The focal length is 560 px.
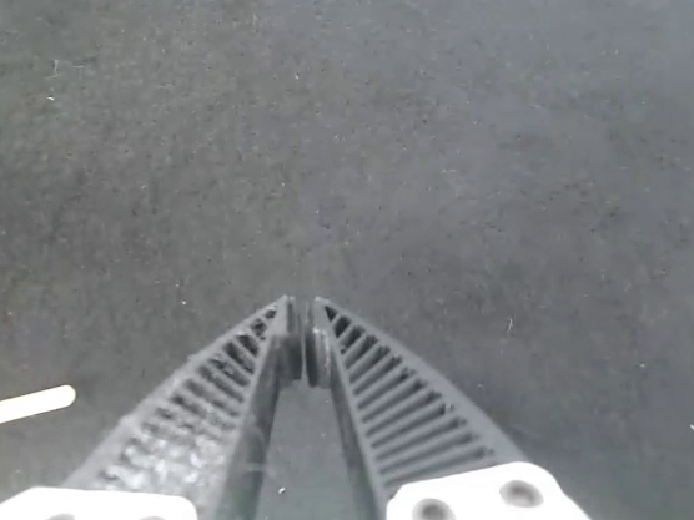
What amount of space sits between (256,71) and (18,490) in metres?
0.150

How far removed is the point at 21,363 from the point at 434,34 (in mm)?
174

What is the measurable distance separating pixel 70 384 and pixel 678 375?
0.582 ft

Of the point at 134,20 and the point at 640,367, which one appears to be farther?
the point at 134,20

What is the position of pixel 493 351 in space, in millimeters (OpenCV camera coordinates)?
(43, 27, 166)

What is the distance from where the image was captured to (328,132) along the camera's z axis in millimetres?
192

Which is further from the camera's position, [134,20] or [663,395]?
[134,20]

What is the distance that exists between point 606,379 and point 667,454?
0.97 inches

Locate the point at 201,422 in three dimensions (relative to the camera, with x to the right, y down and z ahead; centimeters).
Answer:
(-2.4, 2.7, 9.5)

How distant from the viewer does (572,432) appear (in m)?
0.158

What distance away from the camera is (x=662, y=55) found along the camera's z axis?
196mm

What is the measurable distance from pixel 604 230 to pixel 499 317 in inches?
1.77

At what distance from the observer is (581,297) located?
0.170 meters

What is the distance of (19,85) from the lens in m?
0.205

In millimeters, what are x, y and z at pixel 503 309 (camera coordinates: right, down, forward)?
(48, 15, 170)

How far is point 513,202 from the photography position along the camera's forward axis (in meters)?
0.181

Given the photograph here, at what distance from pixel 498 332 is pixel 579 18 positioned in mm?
122

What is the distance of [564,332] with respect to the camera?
0.167m

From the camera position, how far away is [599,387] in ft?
0.530

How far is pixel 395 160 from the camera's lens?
18.7 centimetres
